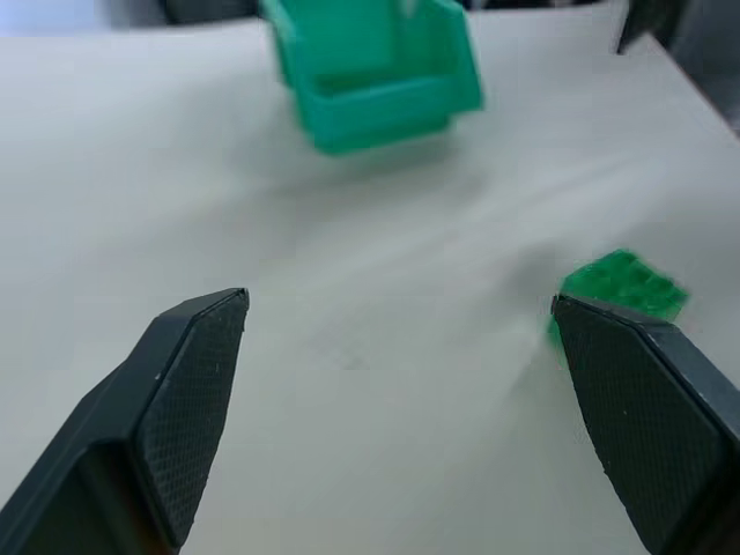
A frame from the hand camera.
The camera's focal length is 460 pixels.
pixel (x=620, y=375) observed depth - 7.6 centimeters.
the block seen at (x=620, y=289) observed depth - 20.3 centimeters.
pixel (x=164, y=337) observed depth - 7.0 centimeters.
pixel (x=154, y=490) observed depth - 6.0 centimeters.
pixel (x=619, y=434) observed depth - 7.5 centimeters.
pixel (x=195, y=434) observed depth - 7.1 centimeters.
